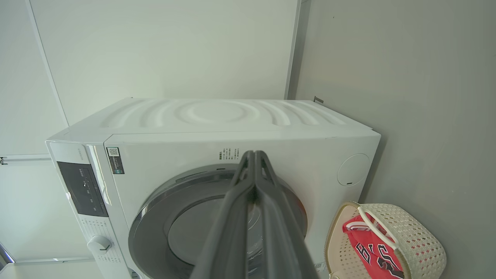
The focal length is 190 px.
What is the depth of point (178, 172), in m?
0.418
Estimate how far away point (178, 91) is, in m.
0.879
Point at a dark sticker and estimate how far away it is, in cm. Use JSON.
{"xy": [114, 155], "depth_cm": 37.7}
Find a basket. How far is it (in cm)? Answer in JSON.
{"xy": [419, 250], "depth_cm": 34.5}
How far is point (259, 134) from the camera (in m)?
0.442
